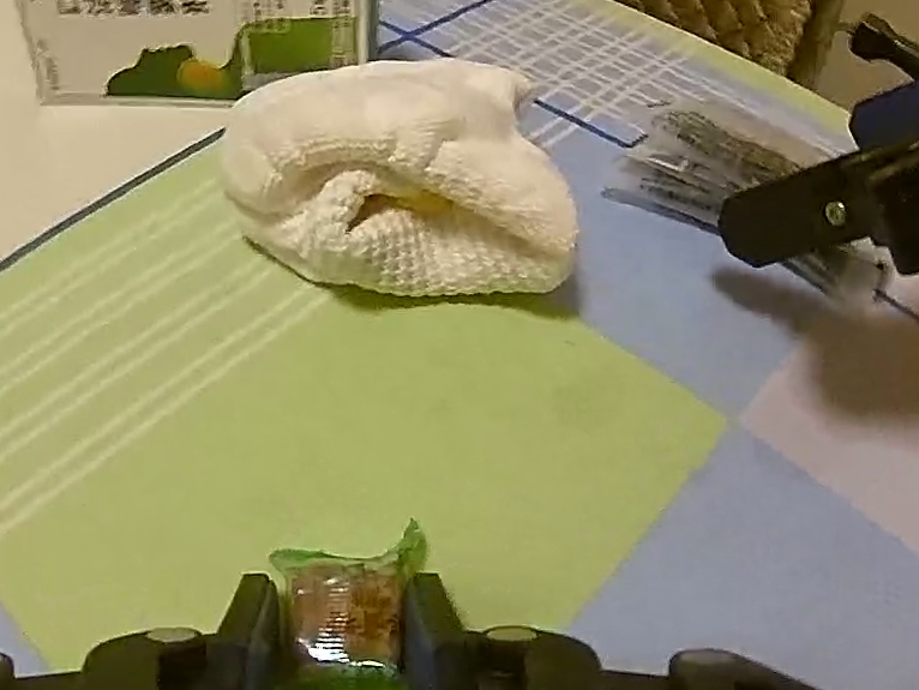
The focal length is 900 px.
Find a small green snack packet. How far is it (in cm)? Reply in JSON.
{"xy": [338, 606], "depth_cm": 14.5}
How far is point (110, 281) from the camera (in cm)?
23.5
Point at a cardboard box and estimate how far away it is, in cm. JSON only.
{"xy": [131, 11], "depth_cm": 25.9}
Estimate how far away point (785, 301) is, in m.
0.23
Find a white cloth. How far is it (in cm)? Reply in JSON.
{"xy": [398, 179], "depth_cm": 20.4}
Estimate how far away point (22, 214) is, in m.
0.25
